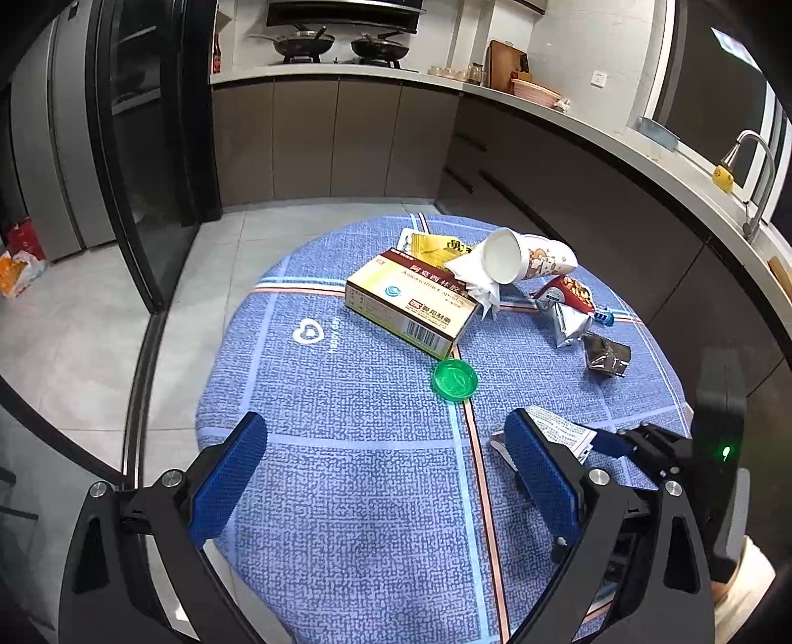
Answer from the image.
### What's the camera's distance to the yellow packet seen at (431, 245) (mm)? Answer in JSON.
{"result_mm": 296}

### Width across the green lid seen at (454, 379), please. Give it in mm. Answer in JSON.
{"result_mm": 40}

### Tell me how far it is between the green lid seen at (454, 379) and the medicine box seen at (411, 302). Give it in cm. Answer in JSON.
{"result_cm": 7.0}

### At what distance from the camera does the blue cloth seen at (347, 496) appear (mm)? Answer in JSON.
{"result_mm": 168}

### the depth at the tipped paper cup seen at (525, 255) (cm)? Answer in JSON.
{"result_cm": 24.1}

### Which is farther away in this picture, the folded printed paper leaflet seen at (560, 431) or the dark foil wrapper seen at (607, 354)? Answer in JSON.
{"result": "dark foil wrapper"}

